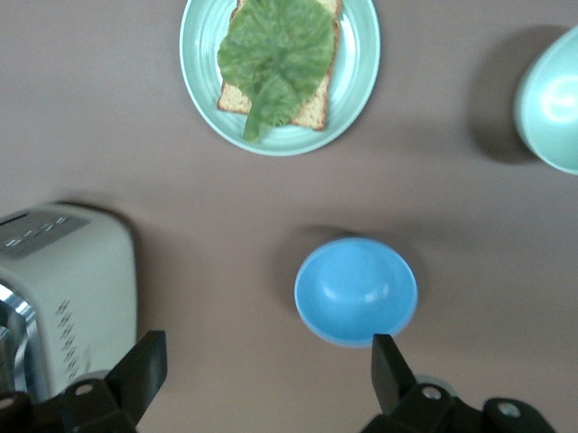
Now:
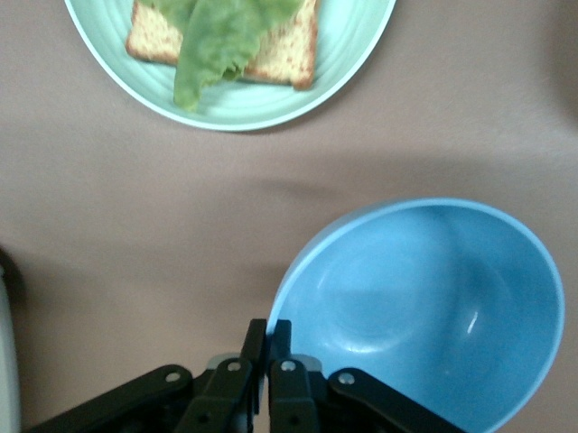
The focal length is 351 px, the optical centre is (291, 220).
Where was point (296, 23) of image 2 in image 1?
[316, 95]
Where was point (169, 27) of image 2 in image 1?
[242, 95]
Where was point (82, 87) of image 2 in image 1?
[185, 123]
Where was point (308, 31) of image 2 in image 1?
[322, 100]
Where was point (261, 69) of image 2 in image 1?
[295, 120]
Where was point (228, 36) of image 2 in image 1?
[278, 106]
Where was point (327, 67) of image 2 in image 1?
[333, 117]
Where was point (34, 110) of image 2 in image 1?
[155, 136]
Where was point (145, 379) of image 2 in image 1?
on the gripper
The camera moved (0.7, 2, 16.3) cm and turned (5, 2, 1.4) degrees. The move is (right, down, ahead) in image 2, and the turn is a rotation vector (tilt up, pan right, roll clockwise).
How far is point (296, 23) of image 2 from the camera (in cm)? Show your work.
Same point in image 1: (316, 95)
Lens distortion: small
Without the rotation = (316, 95) rotated by (-5, -2, -1.4) degrees = (301, 128)
Parallax in y = 128 - 23 = 105 px
Pixels from centre = 128 - 220 = -92 px
Depth = (focal length * move down - pixels from centre * move ahead) / parallax = (351 * 2 - (-92) * 16.3) / 105 = (702 - (-1499.6)) / 105 = 2201.6 / 105 = 21.0 cm
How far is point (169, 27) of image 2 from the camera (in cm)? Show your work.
Same point in image 1: (242, 95)
Lens distortion: small
Without the rotation = (242, 95) rotated by (-5, -2, -1.4) degrees = (228, 129)
Parallax in y = 129 - 27 = 102 px
Pixels from centre = 129 - 220 = -91 px
Depth = (focal length * move down - pixels from centre * move ahead) / parallax = (351 * 2 - (-91) * 16.3) / 102 = (702 - (-1483.3)) / 102 = 2185.3 / 102 = 21.4 cm
